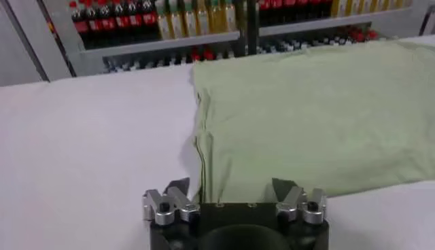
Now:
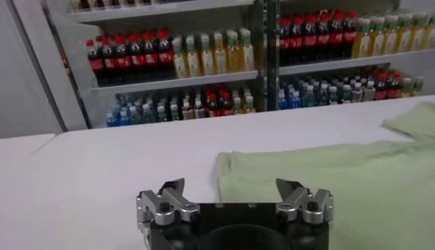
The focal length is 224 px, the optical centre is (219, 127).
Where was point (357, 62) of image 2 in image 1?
[335, 22]
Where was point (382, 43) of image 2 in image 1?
[359, 2]
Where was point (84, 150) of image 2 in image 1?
[75, 91]
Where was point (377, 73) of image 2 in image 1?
[356, 33]
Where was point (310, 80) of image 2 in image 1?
[291, 41]
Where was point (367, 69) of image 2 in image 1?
[347, 30]
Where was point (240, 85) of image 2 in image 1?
[226, 48]
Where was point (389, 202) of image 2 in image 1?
[308, 110]
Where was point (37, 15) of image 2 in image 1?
out of view
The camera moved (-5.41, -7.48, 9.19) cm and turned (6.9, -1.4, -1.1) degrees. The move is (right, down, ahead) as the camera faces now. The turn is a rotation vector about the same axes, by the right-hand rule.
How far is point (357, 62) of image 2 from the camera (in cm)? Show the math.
Match in image 1: (335, 22)
Lens distortion: small
Without the rotation = (335, 22) rotated by (-6.9, 1.4, 1.1) degrees = (338, 54)
Parallax in x = 338 - 357 = -19 px
Pixels from centre = 338 - 219 = 119 px
Depth = (focal length × move right - pixels from centre × move ahead) / parallax = (224 × (-5.41) - 119 × 9.19) / (-19) = (-1211.84 - 1093.61) / (-19) = -2305.45 / (-19) = 121.3 cm
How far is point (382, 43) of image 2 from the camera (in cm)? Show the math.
Match in image 1: (359, 2)
Lens distortion: small
Without the rotation = (359, 2) rotated by (-6.9, 1.4, 1.1) degrees = (361, 36)
Parallax in x = 361 - 382 = -21 px
Pixels from centre = 361 - 219 = 142 px
Depth = (focal length × move right - pixels from centre × move ahead) / parallax = (224 × (-5.41) - 142 × 9.19) / (-21) = (-1211.84 - 1304.98) / (-21) = -2516.82 / (-21) = 119.8 cm
